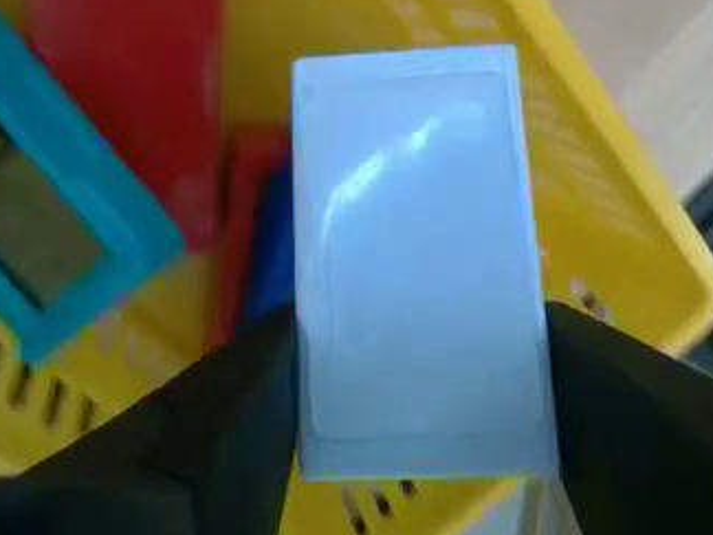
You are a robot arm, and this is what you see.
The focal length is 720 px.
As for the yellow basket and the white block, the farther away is the yellow basket.
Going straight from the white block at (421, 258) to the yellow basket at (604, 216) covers 6.2 centimeters.
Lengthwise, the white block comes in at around 5.8 centimeters.
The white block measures 3.3 centimeters across.
